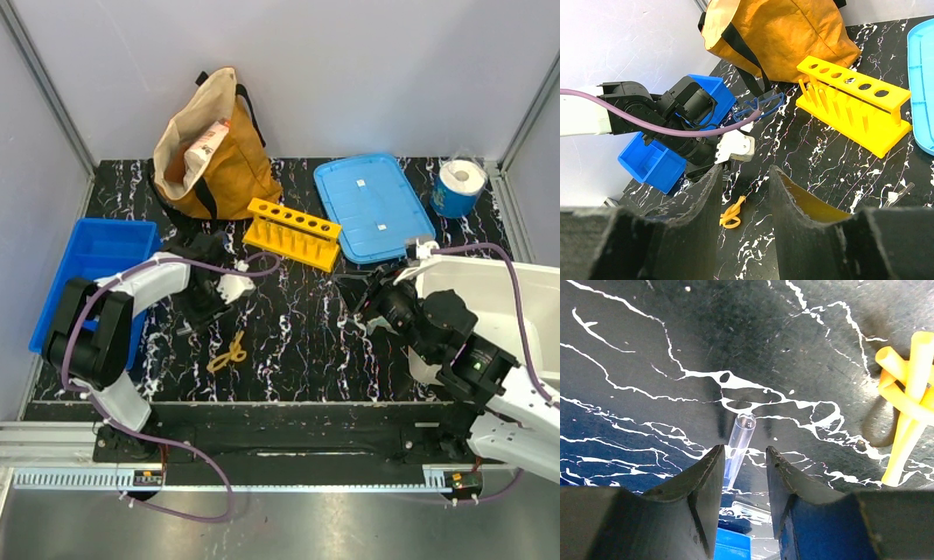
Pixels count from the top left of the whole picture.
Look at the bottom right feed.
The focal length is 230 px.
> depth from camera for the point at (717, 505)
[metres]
Somewhere near 0.126 metres.
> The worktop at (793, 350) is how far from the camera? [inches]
I'd say 4.3 inches.
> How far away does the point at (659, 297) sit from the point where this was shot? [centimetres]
9.3 centimetres or so.
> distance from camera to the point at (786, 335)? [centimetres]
Approximately 10.4 centimetres.
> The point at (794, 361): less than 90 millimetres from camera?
No
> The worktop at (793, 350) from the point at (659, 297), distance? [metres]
It comes to 0.063 metres.
